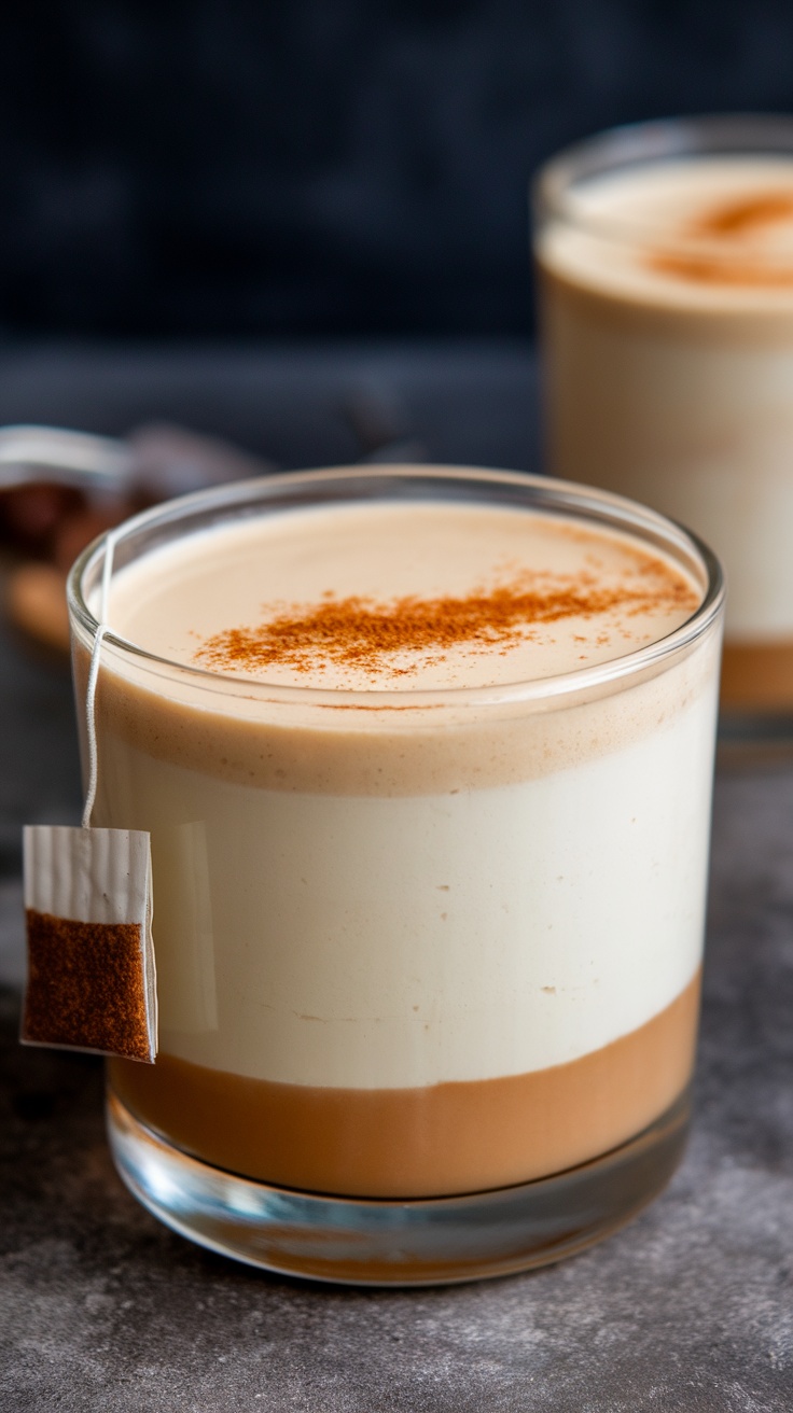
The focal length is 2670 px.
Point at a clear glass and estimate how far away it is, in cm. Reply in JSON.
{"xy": [363, 926], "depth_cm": 31.9}
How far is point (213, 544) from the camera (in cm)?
37.7
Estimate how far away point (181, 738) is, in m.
0.319
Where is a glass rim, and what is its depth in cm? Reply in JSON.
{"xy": [417, 475], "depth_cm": 38.8}
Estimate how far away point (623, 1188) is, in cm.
35.1
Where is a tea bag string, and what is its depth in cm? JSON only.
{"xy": [94, 677], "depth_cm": 32.7}
